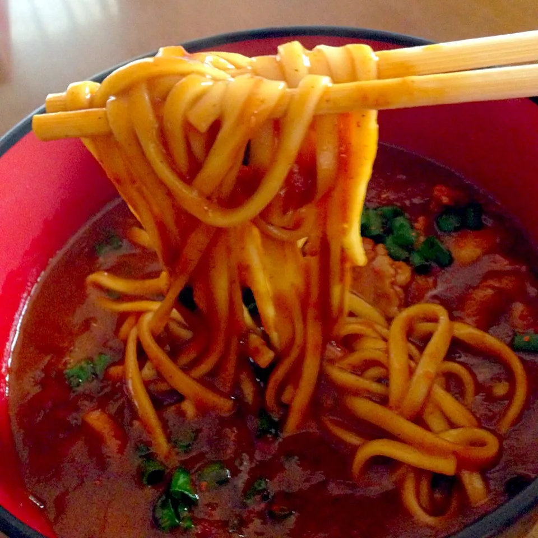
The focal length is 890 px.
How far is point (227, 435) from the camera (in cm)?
26.2
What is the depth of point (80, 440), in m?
0.27
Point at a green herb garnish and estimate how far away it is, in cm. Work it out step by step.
Pixel: (87, 370)
Edge pixels: (66, 381), (112, 358)
Span in pixels = √((112 - 66)² + (381 - 358)²) = 51 px
Physical span ≈ 1.6 cm
Distance = focal length × physical span / span in pixels = 890 × 1.6 / 51 = 27.9 cm
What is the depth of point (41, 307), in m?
0.30
